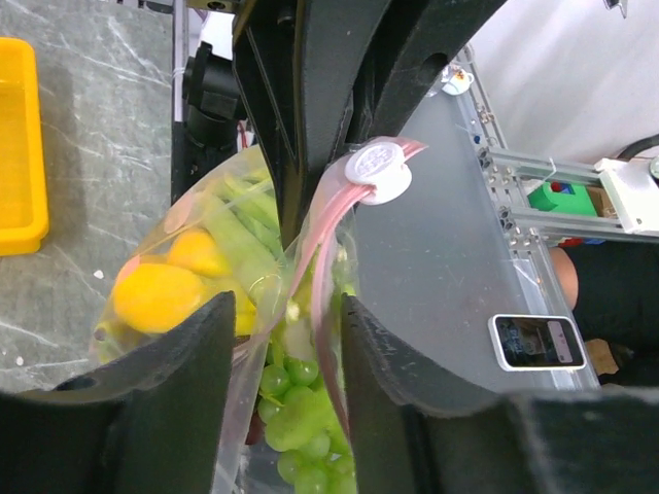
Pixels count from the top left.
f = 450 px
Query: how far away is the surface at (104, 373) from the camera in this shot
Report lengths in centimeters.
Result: 8.1 cm
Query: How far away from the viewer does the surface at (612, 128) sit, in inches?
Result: 69.5 in
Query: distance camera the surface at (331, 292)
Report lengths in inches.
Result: 5.1 in
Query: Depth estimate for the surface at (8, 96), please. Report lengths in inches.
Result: 19.5 in
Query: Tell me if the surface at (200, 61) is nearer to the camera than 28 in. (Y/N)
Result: Y
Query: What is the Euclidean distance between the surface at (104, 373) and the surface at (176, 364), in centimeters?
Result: 1.3 cm
